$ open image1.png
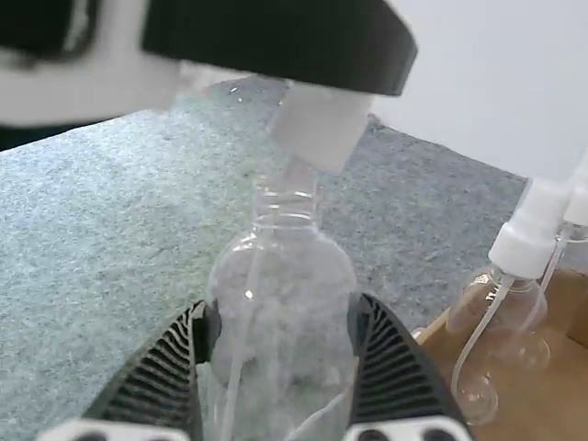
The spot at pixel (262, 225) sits 0.115 m from the camera.
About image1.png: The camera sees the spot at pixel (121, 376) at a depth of 0.088 m.
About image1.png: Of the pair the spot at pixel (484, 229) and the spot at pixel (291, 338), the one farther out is the spot at pixel (484, 229).
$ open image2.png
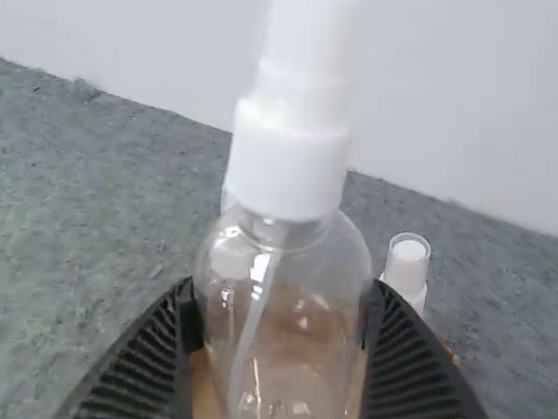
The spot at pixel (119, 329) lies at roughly 0.373 m from the camera.
